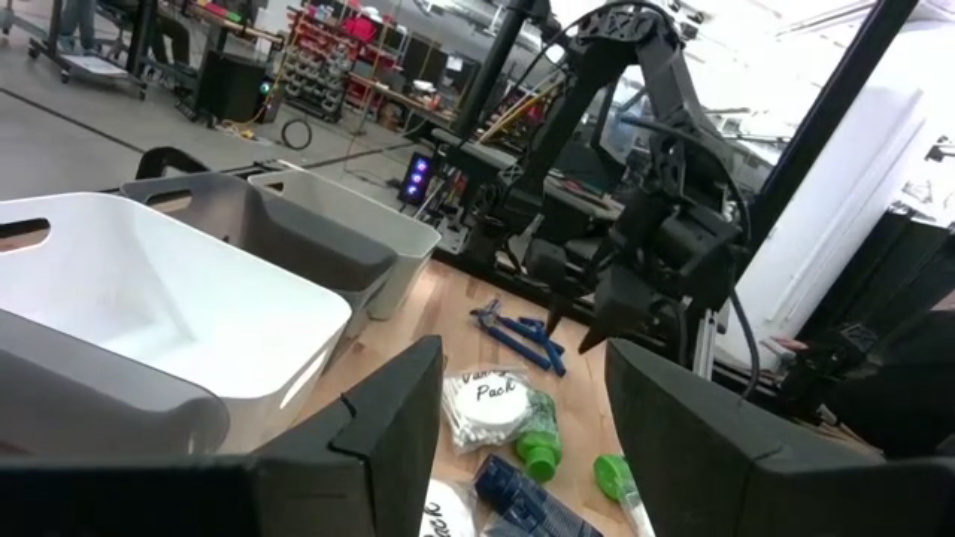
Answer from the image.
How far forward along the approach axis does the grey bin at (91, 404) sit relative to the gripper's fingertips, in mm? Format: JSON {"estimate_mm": 76}
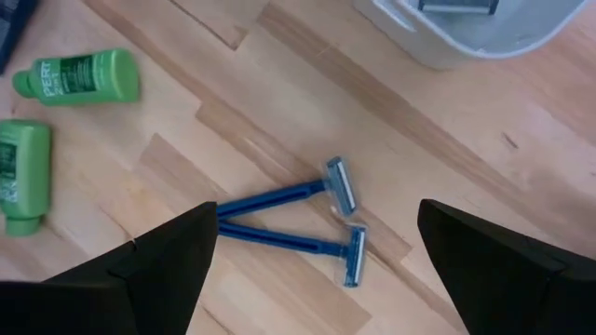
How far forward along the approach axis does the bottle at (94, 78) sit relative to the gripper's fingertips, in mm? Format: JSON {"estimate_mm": 127}
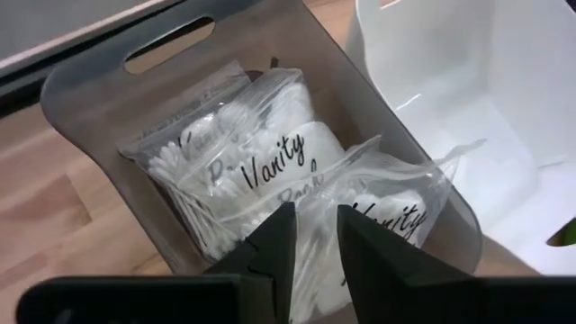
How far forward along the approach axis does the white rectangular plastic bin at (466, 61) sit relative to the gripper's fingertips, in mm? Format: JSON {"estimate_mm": 183}
